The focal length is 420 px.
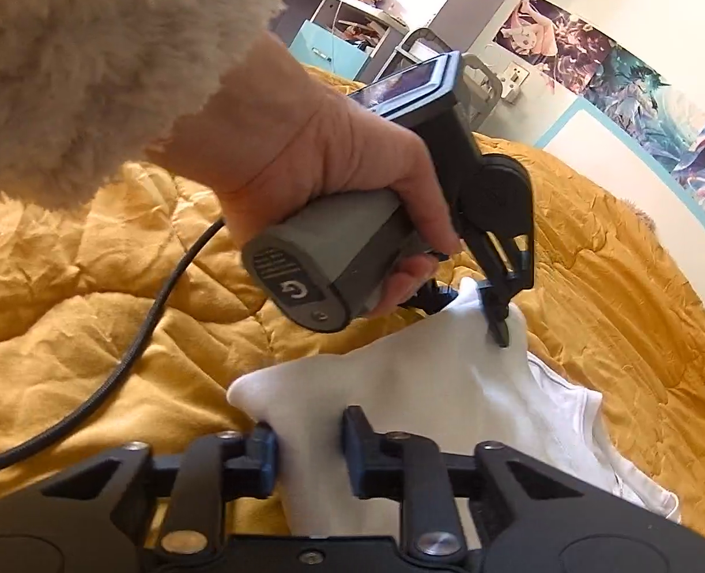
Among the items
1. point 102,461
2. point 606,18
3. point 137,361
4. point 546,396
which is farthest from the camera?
point 606,18

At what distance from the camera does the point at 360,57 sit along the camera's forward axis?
1.26 metres

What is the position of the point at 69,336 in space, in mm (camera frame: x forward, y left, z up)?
(132, 103, -17)

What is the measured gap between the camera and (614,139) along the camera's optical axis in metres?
1.13

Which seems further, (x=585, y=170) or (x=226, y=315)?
(x=585, y=170)

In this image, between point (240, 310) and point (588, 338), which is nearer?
point (240, 310)

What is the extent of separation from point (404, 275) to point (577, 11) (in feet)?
5.31

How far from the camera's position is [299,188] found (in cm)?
13.5

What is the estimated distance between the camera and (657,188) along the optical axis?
1.05 m

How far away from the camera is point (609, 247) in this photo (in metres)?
0.81

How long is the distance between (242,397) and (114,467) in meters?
0.06

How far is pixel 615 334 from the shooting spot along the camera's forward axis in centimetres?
67.9

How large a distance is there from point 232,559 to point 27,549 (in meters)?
0.03

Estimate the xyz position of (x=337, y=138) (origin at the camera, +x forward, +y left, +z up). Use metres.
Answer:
(0.134, 0.004, 0.048)

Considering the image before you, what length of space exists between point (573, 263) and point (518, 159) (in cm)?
27.6

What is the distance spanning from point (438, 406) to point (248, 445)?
0.12 m

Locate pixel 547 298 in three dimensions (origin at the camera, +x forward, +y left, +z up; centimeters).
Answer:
(54.6, -26.9, -1.3)

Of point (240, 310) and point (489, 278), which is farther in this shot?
point (489, 278)

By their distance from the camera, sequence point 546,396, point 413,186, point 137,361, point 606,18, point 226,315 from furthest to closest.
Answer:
point 606,18 → point 546,396 → point 226,315 → point 413,186 → point 137,361

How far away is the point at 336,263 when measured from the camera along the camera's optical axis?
0.13 meters

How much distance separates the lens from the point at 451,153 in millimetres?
204

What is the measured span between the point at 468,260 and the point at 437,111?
0.29m

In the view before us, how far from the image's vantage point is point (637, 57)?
105.8 cm
